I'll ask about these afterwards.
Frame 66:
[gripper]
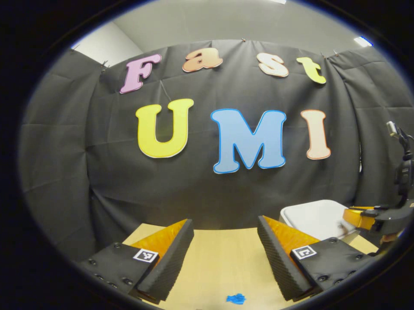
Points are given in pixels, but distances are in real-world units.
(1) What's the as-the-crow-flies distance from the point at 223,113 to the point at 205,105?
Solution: About 4.2 in apart.
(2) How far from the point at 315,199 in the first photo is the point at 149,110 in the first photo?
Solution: My estimate is 46.7 in.
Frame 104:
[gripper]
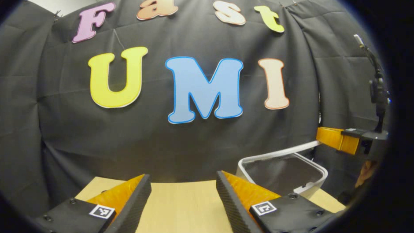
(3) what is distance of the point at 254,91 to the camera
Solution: Depth: 30.0 in.
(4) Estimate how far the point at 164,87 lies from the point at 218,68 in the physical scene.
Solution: About 11.6 in, straight-line.
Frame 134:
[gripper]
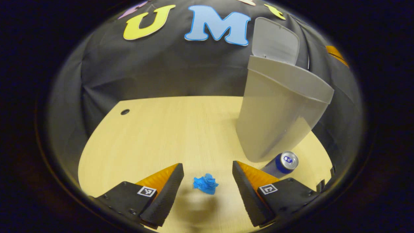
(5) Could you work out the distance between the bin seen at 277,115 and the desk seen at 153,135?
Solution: That's roughly 15.5 in.
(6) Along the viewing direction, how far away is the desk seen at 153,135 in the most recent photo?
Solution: 13.9 in.
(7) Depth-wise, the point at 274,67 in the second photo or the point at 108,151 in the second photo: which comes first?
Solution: The point at 108,151 in the second photo sits closer.
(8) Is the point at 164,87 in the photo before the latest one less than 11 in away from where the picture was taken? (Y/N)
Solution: N
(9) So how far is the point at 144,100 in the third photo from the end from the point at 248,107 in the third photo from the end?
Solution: roughly 24.3 in
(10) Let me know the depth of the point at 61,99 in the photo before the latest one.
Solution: Approximately 19.7 in.
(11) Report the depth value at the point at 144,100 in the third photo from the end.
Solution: That's 28.8 in.
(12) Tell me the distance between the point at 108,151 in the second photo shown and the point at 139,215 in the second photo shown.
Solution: Close to 28.6 in.
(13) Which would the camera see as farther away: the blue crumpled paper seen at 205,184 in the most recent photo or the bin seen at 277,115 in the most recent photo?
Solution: It would be the blue crumpled paper.
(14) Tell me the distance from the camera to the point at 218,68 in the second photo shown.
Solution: It's 27.1 in away.
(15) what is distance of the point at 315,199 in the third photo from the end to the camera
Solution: About 24.7 in from the camera.
